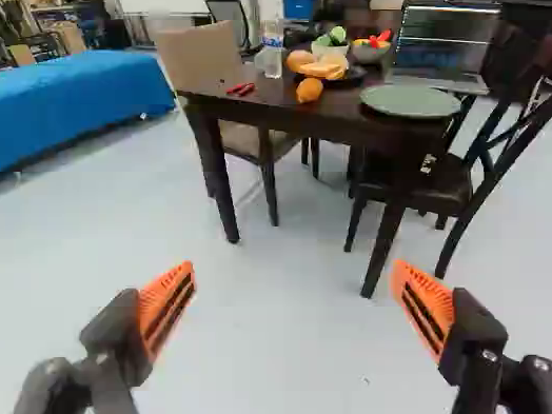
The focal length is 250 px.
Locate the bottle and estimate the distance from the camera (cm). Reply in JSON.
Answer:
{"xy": [273, 51], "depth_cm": 84.2}

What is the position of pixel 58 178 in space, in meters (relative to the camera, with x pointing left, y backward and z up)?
(1.457, -1.760, 0.189)

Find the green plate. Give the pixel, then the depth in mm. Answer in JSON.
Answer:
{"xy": [410, 100], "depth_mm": 654}

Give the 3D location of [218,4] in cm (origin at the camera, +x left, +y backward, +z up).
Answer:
(55.8, -253.1, 198.0)

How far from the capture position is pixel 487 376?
8.6 centimetres

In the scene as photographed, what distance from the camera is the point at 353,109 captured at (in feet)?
2.09

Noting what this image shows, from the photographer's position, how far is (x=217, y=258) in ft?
3.78

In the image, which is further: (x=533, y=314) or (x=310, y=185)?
(x=310, y=185)

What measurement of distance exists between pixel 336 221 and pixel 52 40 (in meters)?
7.08

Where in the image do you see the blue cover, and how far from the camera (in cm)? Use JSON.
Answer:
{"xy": [51, 111], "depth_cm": 179.2}

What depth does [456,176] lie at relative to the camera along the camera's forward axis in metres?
0.88

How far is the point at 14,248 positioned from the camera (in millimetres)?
1274

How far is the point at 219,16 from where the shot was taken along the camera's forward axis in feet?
8.88

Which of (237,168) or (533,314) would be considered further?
(237,168)

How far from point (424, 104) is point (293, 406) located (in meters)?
0.92

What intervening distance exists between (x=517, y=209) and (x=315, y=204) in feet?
3.62

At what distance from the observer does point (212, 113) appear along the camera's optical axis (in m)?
0.79

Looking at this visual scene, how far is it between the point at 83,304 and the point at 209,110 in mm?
915

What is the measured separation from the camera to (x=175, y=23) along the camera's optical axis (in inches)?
192.97
